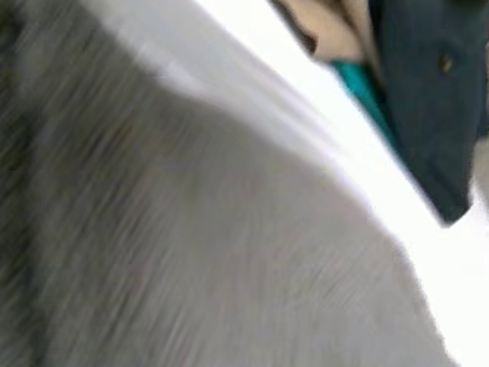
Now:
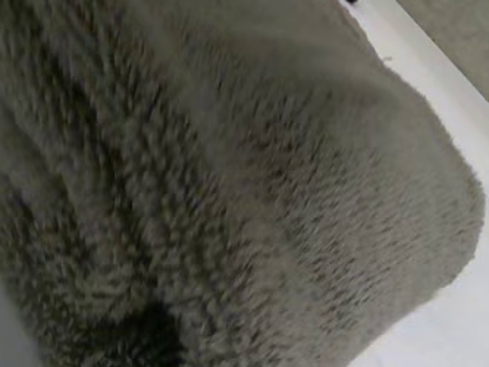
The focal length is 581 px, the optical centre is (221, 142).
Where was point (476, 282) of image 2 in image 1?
out of view
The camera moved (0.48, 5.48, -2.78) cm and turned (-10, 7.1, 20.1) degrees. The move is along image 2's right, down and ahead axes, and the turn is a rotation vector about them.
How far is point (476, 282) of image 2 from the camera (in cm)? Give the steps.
Same point in image 1: out of view, so can't triangulate
Depth by eye ≈ 29.2 cm
